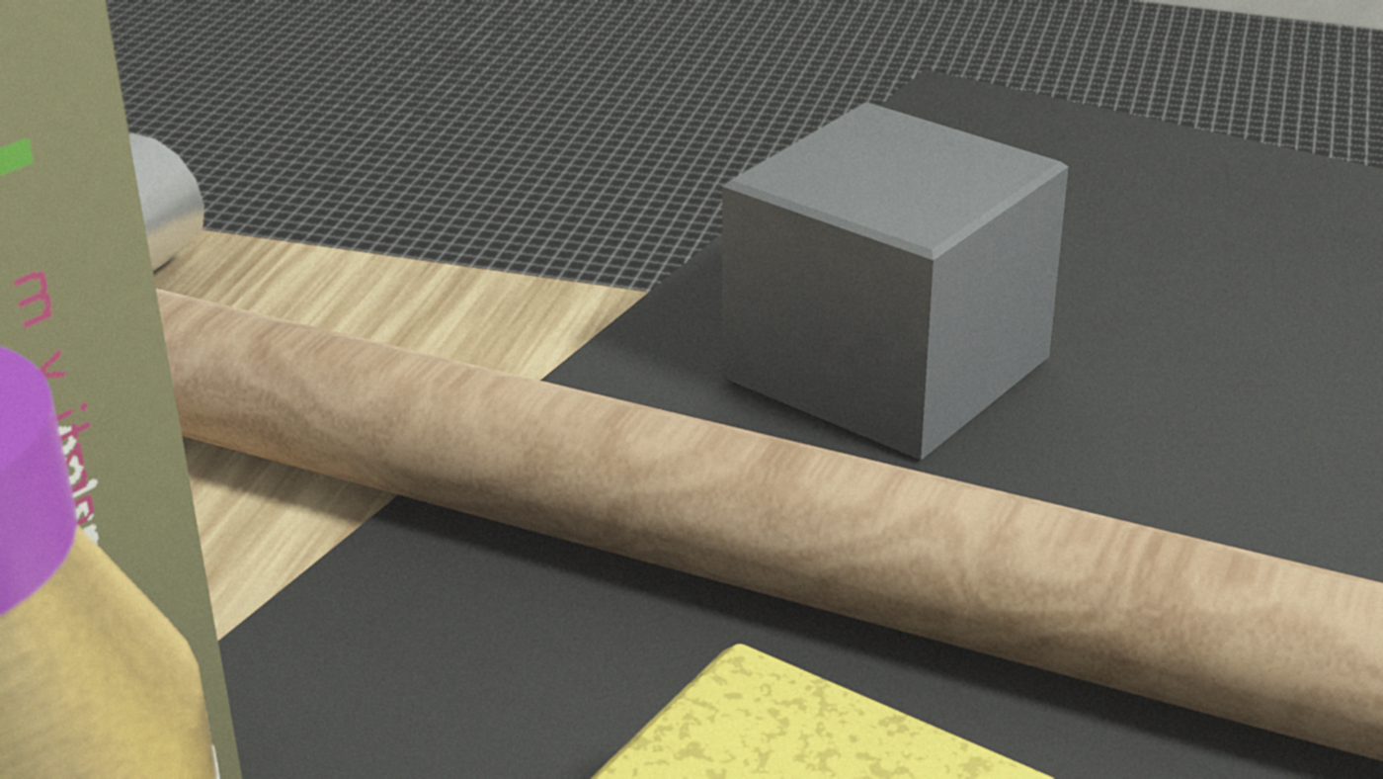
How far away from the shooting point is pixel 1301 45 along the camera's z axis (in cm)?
276.0

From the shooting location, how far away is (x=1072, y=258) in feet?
1.392

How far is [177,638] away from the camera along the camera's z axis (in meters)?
0.196

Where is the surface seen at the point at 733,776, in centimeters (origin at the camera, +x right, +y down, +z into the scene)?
(0.5, 4.8, 25.0)

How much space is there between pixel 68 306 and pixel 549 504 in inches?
4.19

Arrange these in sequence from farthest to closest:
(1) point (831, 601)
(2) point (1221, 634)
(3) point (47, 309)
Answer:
(1) point (831, 601)
(2) point (1221, 634)
(3) point (47, 309)

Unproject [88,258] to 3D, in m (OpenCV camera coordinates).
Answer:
(-0.072, -0.016, 0.238)

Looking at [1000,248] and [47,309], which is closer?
[47,309]

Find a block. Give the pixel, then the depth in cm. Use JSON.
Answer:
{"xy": [890, 275], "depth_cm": 34.5}

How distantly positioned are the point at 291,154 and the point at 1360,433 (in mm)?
2243

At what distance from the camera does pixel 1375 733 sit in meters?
0.282

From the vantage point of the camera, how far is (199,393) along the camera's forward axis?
351mm

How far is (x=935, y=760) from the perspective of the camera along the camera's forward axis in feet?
0.826

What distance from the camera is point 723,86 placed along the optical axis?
266.4 centimetres

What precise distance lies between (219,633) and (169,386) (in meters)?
0.082

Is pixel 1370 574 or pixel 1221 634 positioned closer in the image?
pixel 1221 634

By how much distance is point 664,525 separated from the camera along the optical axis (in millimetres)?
319

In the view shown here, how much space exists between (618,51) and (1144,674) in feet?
8.301
